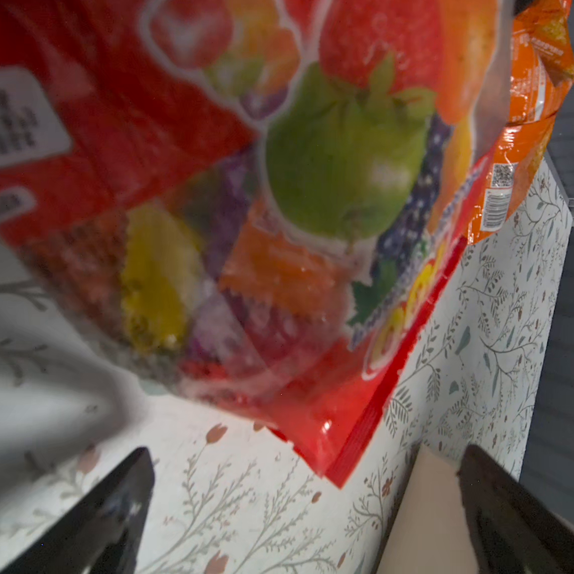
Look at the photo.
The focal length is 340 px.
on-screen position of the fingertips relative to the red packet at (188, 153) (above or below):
below
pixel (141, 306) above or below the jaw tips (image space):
above
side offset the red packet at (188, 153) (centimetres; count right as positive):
-2
